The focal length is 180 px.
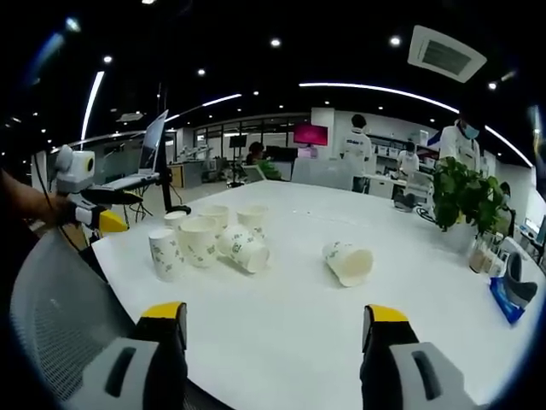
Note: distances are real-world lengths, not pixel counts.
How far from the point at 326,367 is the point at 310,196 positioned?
83.1 centimetres

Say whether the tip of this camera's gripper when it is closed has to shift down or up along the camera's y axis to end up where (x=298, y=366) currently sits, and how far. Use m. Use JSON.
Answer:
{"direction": "down", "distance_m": 0.111}

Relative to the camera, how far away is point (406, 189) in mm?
2248

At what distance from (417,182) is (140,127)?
735.9 cm

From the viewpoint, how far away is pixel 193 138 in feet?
16.677

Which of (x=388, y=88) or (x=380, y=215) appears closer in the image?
(x=380, y=215)

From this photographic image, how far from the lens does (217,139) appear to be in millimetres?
5233

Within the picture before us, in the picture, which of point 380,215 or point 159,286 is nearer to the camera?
point 159,286

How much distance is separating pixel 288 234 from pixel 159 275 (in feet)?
1.107

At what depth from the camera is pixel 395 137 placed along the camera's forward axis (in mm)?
3892

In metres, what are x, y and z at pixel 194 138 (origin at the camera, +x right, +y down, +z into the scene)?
(-2.632, -2.707, 5.099)

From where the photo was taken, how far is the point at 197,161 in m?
4.692

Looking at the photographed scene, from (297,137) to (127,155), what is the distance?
16.323 ft

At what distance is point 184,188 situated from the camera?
4.558m

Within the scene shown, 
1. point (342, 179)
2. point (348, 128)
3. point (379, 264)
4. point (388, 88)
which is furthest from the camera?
point (348, 128)

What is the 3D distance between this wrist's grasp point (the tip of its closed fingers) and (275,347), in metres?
0.113

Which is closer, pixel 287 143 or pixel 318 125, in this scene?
pixel 318 125

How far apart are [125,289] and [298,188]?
1033 mm

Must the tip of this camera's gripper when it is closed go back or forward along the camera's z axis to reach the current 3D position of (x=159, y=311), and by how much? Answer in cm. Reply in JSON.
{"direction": "back", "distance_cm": 5.0}

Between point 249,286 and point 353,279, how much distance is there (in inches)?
7.22

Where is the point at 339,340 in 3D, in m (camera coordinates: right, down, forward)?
(0.087, 0.156, 0.185)

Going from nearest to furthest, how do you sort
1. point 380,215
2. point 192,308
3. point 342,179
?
point 192,308 → point 380,215 → point 342,179

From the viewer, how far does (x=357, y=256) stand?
0.903 ft

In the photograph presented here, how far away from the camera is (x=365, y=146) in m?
2.042

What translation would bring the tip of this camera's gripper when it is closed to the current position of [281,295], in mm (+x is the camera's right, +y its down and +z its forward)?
(2, 65, 145)

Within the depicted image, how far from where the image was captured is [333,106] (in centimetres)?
440.3

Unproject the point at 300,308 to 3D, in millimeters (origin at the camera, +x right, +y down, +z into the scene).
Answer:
(41, 132, 245)
